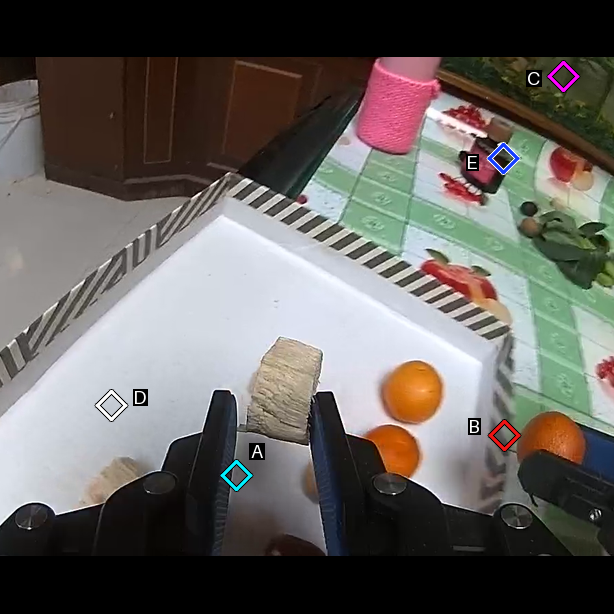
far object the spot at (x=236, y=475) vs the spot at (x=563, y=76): The spot at (x=563, y=76)
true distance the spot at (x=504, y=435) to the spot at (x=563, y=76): 141cm
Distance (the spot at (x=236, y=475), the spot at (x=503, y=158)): 47cm
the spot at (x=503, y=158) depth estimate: 46cm
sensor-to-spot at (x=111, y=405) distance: 18cm
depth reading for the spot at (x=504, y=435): 20cm
